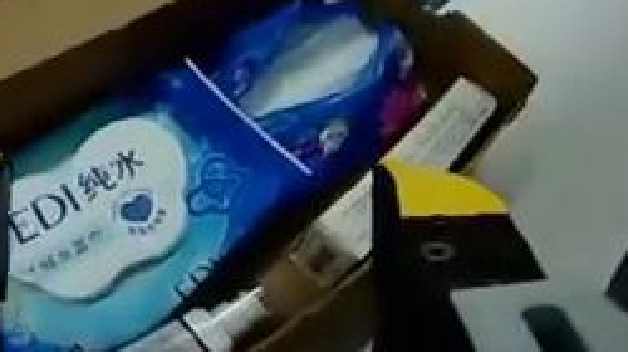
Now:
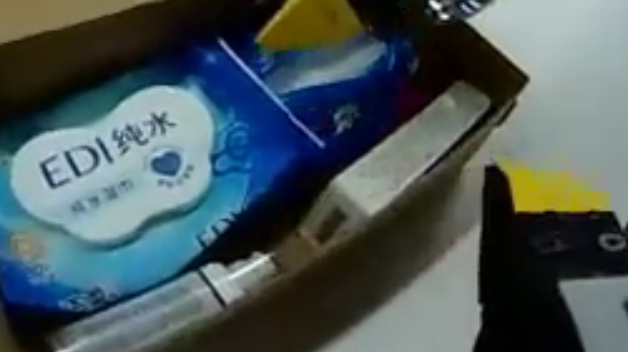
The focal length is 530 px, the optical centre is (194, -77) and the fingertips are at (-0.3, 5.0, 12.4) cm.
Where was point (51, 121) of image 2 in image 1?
[16, 168]
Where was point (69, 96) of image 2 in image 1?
[32, 138]
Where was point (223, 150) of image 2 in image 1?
[199, 186]
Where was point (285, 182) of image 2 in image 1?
[267, 220]
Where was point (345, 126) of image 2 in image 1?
[332, 148]
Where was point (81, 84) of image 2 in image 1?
[44, 123]
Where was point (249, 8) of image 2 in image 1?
[217, 19]
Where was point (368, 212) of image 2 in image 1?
[356, 257]
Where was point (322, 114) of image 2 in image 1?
[306, 135]
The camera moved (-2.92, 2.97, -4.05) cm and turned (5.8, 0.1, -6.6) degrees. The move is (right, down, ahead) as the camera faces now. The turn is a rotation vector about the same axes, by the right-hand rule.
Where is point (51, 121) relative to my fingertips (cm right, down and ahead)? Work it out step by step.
Match in image 1: (16, 168)
Lens distortion: too large to triangulate
Depth by eye ≈ 26.4 cm
Right of the camera ≈ -7.7 cm
Down from the camera ≈ 10.7 cm
Offset = (right, down, depth) − fingertips = (-7.7, 10.7, 26.4) − (-0.3, 5.0, 12.4) = (-7.4, 5.7, 14.0) cm
Between the fingers? no
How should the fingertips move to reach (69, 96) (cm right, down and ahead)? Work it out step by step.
Match in image 1: (32, 138)
Lens distortion: too large to triangulate
Depth by eye ≈ 27.5 cm
Right of the camera ≈ -6.9 cm
Down from the camera ≈ 9.5 cm
Offset = (right, down, depth) − fingertips = (-6.9, 9.5, 27.5) − (-0.3, 5.0, 12.4) = (-6.6, 4.5, 15.1) cm
Between the fingers? no
